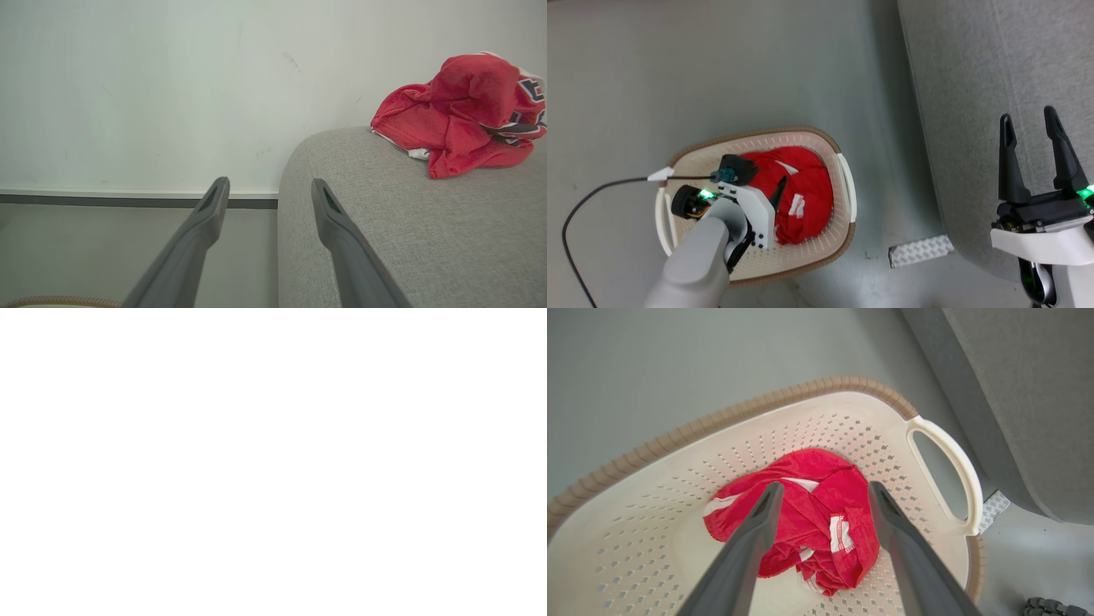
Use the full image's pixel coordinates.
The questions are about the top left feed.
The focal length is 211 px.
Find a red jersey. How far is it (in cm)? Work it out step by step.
Location: (461, 111)
Opposite edges: (449, 58), (469, 171)
Size in the image = sqrt((469 - 449)^2 + (171 - 58)^2) = 115 px
True size ≈ 11.7 cm
Distance from the camera = focal length * true size / size in the image = 211 * 11.7 / 115 = 21.5 cm
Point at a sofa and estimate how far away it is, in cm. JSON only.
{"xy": [384, 239], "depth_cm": 17.2}
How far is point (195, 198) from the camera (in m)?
0.620
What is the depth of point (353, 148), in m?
0.289
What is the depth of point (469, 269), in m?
0.138
